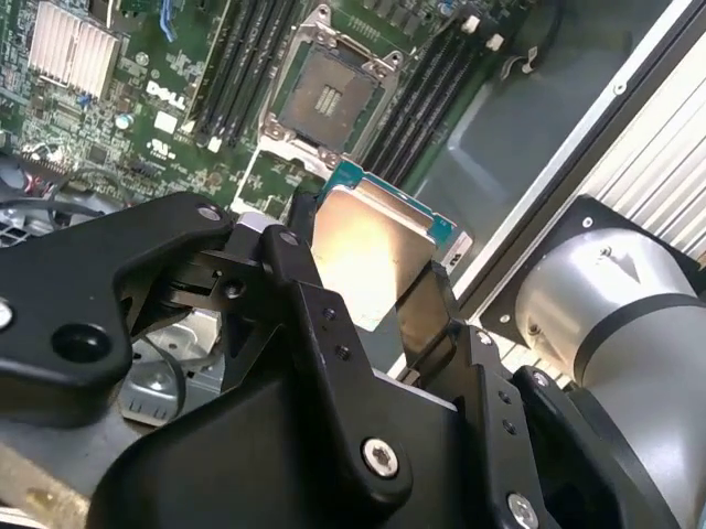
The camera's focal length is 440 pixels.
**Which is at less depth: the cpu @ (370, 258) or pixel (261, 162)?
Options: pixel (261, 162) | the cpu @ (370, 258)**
the cpu @ (370, 258)

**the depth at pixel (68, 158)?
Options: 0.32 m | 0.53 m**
0.32 m

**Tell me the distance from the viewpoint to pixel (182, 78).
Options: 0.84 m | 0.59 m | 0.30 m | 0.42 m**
0.30 m

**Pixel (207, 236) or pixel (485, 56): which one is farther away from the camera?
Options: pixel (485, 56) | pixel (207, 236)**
pixel (485, 56)

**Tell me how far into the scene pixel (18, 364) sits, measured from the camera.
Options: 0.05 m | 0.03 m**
0.05 m

